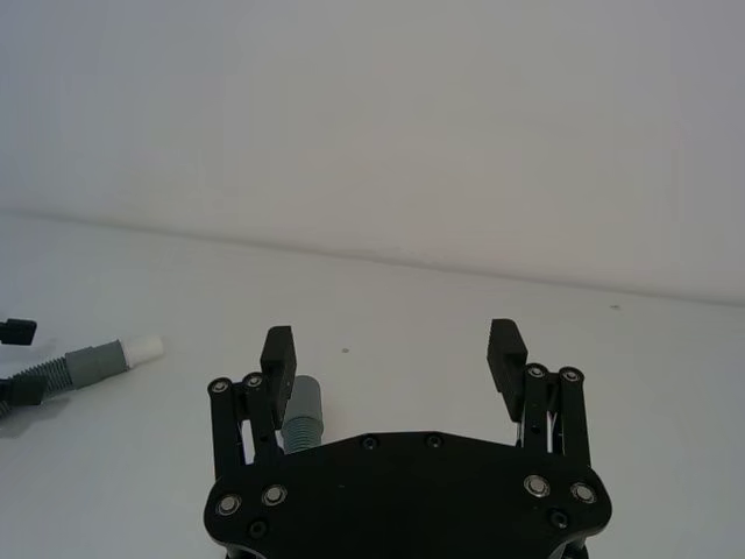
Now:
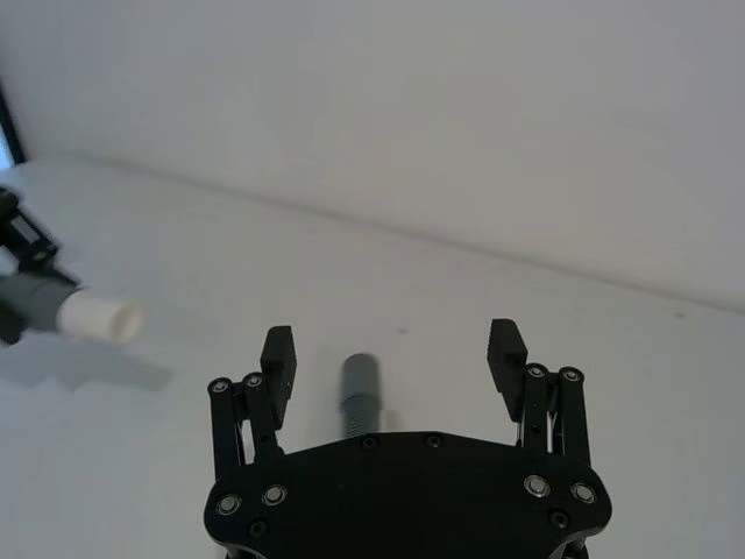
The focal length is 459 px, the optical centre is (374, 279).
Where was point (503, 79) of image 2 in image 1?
[410, 99]
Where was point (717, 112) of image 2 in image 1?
[605, 115]
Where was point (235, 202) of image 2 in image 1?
[164, 241]
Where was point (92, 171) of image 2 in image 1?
[10, 223]
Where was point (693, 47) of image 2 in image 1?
[573, 58]
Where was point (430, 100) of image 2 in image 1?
[345, 124]
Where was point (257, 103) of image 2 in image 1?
[178, 140]
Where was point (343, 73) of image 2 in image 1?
[259, 105]
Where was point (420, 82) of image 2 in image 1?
[334, 107]
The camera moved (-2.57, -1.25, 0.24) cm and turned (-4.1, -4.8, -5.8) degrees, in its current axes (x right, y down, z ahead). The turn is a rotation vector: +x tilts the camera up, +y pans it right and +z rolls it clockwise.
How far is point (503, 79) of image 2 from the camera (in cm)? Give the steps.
In image 1: (410, 99)
Lens distortion: small
With the camera's turn undone = (410, 99) rotated by (4.1, 4.8, 5.8) degrees = (471, 64)
Parallax in x = 471 - 503 = -32 px
Pixels from centre = 471 - 374 = 97 px
Depth = (focal length × move right - pixels from centre × move ahead) / parallax = (459 × (-2.57) - 97 × 0.24) / (-32) = (-1179.63 - 23.28) / (-32) = -1202.91 / (-32) = 37.6 cm
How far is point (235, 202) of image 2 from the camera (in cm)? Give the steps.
In image 1: (164, 241)
Lens distortion: small
With the camera's turn undone = (164, 241) rotated by (4.1, 4.8, 5.8) degrees = (213, 191)
Parallax in x = 213 - 235 = -22 px
Pixels from centre = 213 - 374 = -161 px
Depth = (focal length × move right - pixels from centre × move ahead) / parallax = (459 × (-2.57) - (-161) × 0.24) / (-22) = (-1179.63 - (-38.64)) / (-22) = -1140.99 / (-22) = 51.9 cm
